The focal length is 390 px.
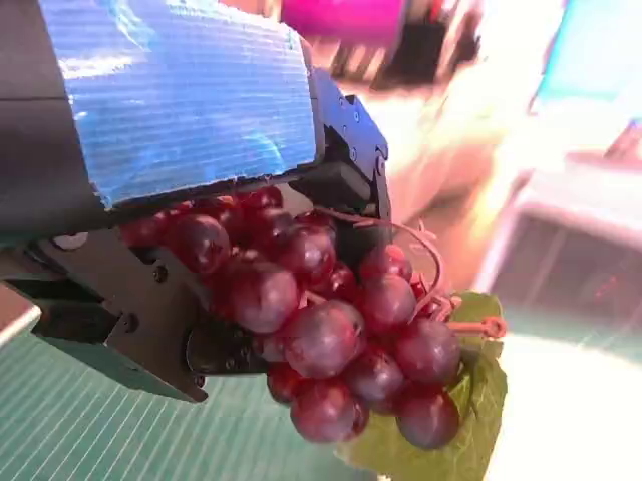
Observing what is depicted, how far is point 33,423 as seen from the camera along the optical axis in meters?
0.252
